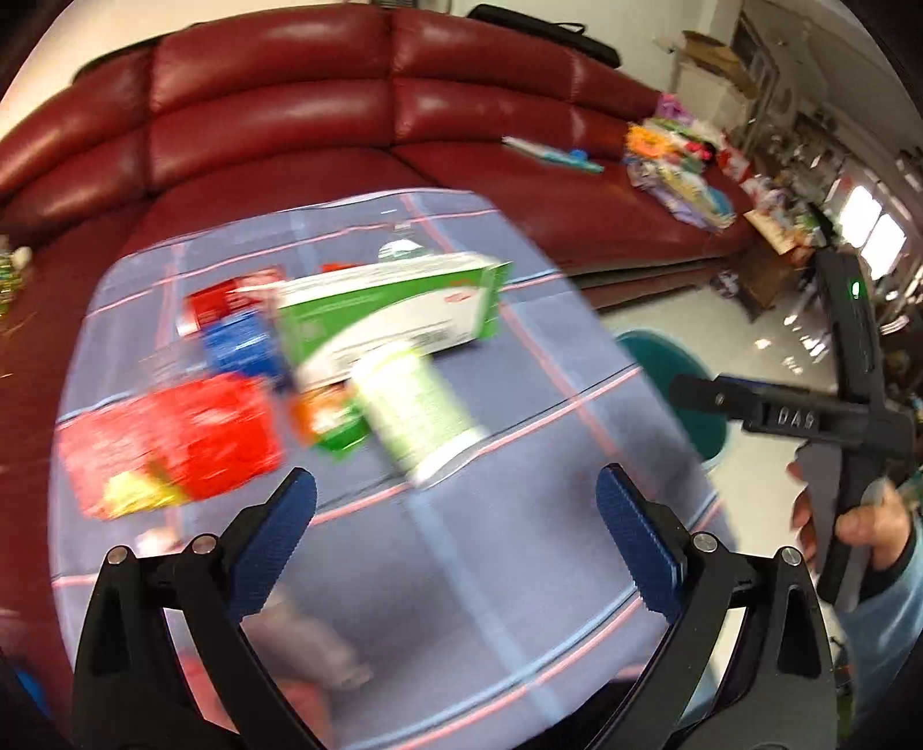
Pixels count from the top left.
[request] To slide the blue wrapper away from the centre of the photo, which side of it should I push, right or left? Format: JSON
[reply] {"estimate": "right"}
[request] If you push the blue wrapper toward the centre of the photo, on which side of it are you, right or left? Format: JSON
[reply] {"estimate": "left"}
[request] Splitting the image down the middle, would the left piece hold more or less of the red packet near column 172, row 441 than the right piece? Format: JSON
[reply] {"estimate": "more"}
